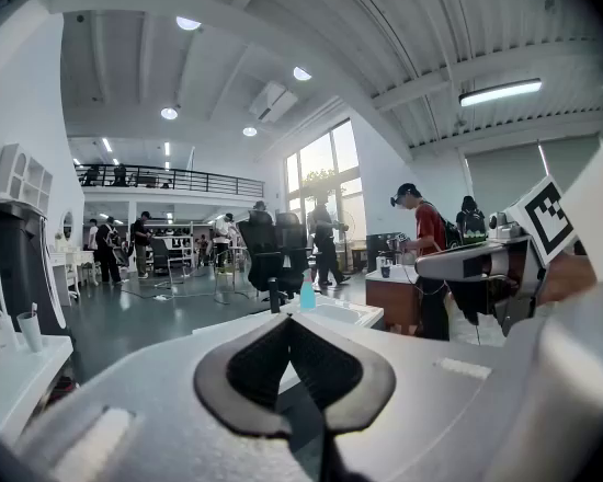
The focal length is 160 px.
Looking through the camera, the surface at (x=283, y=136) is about 17.5 ft away.
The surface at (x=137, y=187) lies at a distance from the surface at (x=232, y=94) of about 14.2 ft.
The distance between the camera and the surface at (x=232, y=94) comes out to 13.1 ft.
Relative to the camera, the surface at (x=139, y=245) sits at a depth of 10.1 ft.
